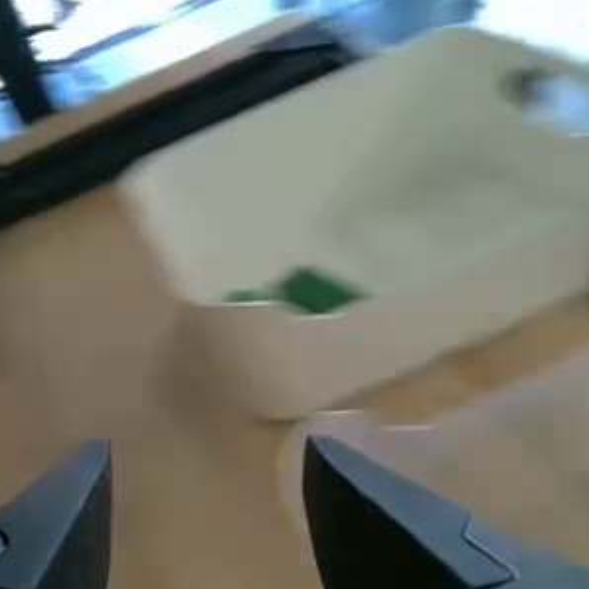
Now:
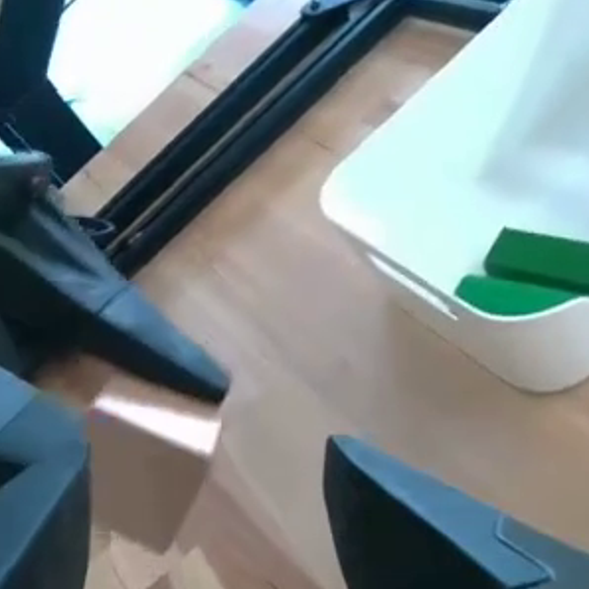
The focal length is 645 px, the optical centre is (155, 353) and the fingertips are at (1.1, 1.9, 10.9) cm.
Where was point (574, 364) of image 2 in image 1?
[275, 388]
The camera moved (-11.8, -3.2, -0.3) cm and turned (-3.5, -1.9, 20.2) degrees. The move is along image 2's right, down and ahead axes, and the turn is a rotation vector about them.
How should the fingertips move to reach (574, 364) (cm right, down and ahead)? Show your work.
Match in image 1: (275, 388)
Lens distortion: small
Without the rotation = (275, 388) rotated by (3.5, 1.9, -20.2) degrees = (295, 302)
Disparity in x = 295 - 574 = -279 px
Pixels from centre = 295 - 155 = 140 px
Depth = (focal length * move right - pixels from centre * move ahead) / disparity = (645 * (-11.8) - 140 * (-0.3)) / (-279) = (-7611 - (-42)) / (-279) = -7569 / (-279) = 27.1 cm
Right of the camera: about 17.8 cm
Down from the camera: about 0.5 cm
Offset = (right, down, depth) - fingertips = (17.8, 0.5, 27.1) - (1.1, 1.9, 10.9) = (16.7, -1.4, 16.2) cm
Would closing now pinch that exact spot? no
